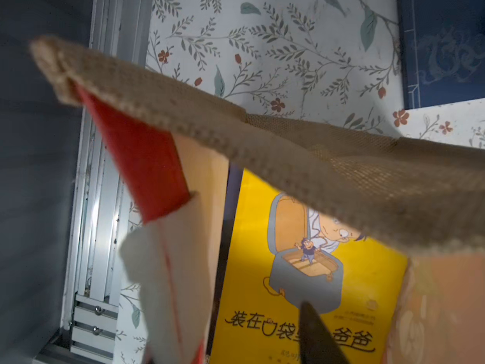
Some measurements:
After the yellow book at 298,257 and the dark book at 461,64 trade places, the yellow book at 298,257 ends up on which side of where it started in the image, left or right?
right
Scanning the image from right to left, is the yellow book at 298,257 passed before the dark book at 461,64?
no
